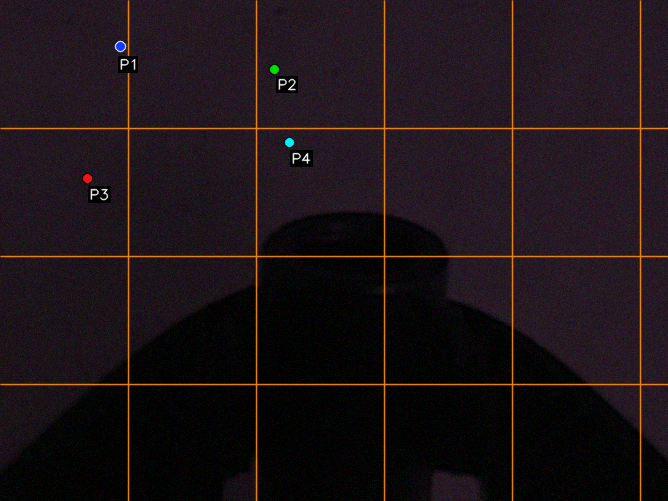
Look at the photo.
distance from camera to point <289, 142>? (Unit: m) about 0.145 meters
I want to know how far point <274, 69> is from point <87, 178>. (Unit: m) about 0.027 meters
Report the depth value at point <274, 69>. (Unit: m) about 0.146 meters
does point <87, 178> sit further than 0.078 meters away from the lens yes
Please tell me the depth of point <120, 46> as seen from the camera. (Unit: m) about 0.144 meters
